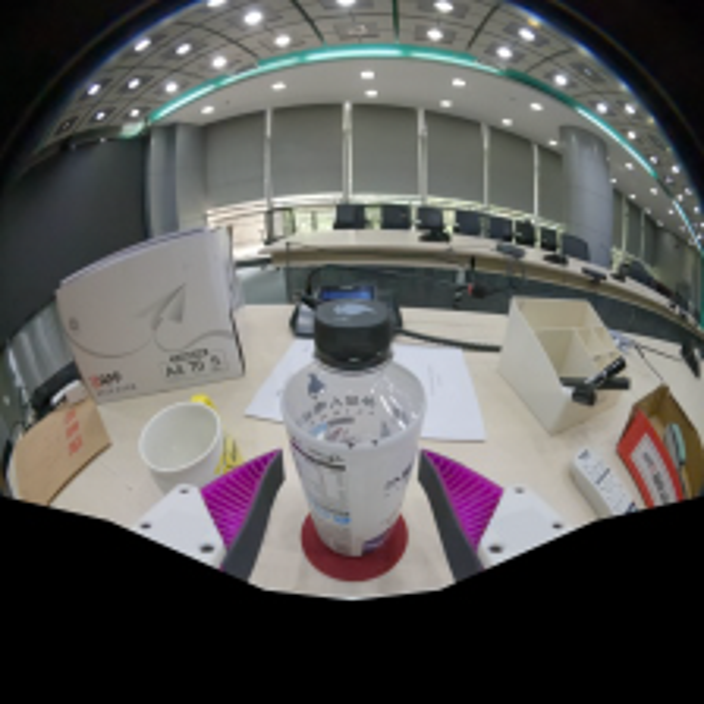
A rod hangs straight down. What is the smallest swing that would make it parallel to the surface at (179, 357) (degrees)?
2

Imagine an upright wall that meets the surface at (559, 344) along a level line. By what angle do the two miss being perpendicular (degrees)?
89

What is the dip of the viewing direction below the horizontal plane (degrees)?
31

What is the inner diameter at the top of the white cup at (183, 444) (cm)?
7.6

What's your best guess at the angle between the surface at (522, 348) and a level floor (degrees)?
90

